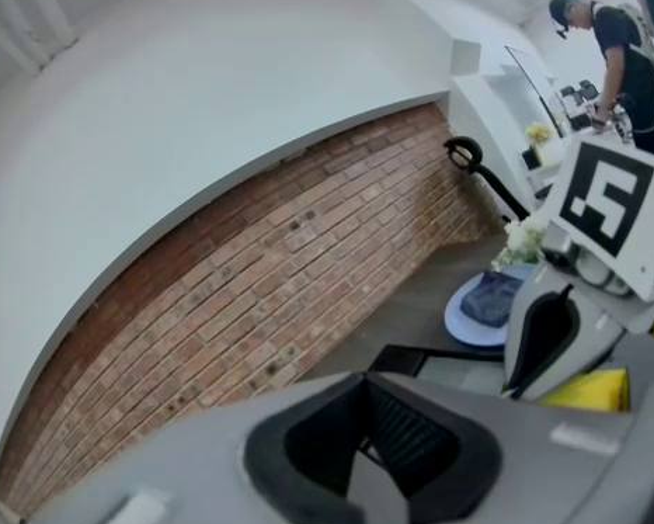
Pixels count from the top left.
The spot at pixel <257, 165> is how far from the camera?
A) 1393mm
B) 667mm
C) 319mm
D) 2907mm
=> B
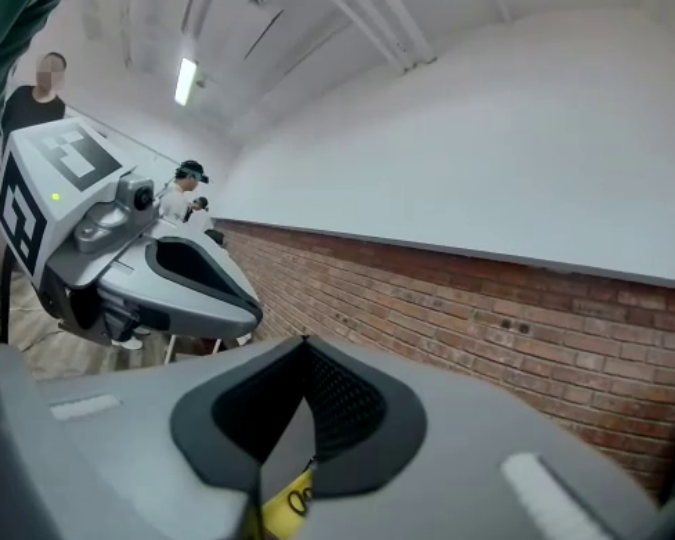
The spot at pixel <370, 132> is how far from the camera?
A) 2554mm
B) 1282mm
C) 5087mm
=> B
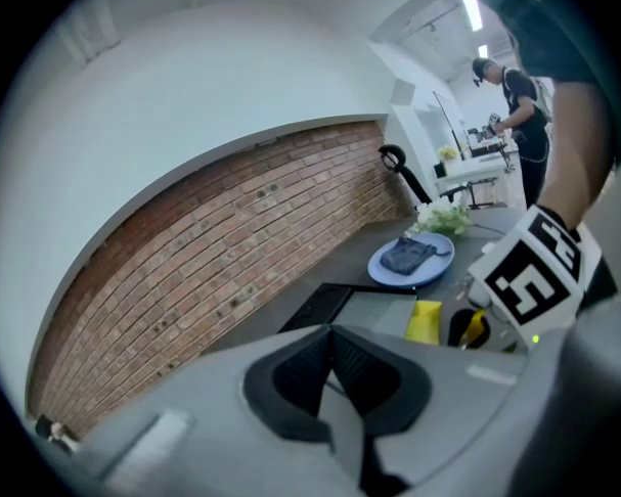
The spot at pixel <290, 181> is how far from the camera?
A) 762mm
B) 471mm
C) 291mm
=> A
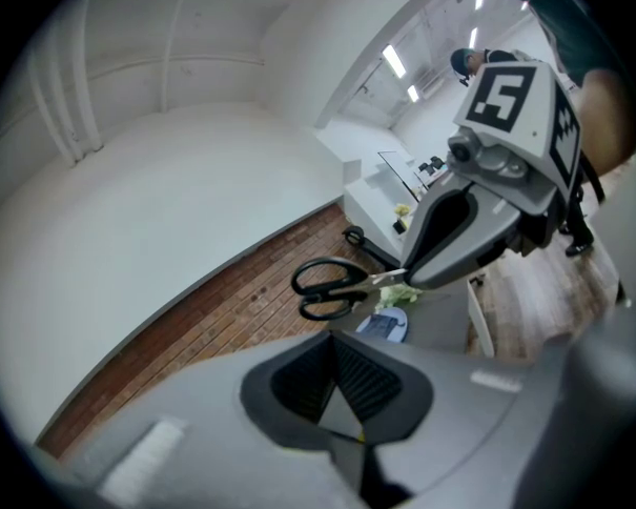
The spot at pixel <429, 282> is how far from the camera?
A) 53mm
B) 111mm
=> B
